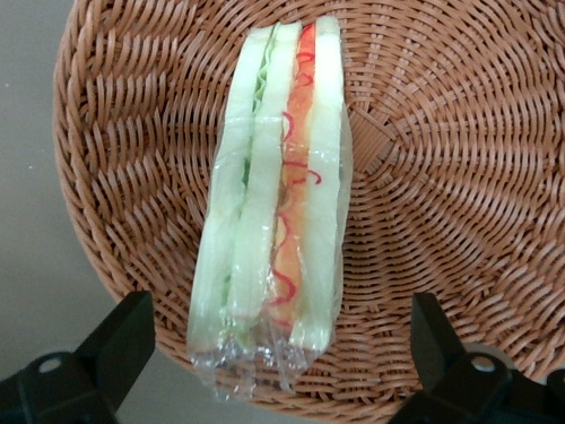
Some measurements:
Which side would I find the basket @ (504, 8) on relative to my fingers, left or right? right
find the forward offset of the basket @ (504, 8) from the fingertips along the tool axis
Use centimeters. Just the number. 8.0
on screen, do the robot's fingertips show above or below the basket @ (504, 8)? below
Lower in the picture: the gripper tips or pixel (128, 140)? the gripper tips
